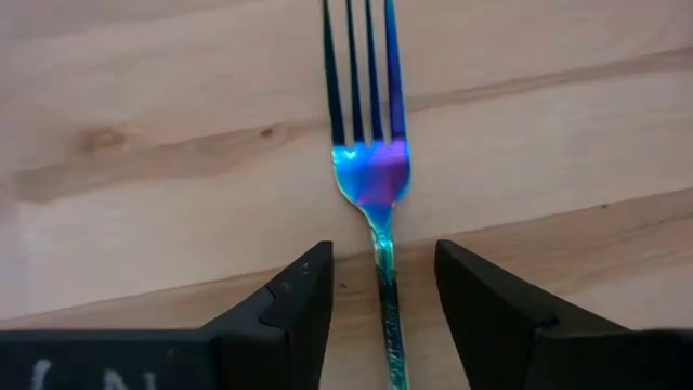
What's the z-distance of the fork at <368, 163> from the camera? -> 0.117 m
What is the depth value of the surface at <143, 310>? -> 0.117 m
How far back from the lens is the surface at <231, 100>? -> 0.122 m
What's the distance between the fork at <368, 163> and the surface at <26, 126>? -> 0.122 m
Checking: how far is the surface at <143, 310> from the surface at <391, 31>? -> 0.127 m
